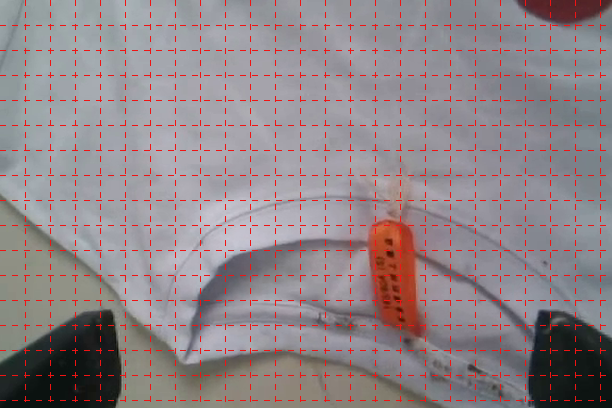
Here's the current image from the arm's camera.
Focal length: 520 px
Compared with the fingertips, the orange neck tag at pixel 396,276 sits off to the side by 2.7 cm to the right.
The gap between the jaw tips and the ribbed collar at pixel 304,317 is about 12.0 cm.
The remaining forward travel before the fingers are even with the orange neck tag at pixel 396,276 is 8.1 cm.
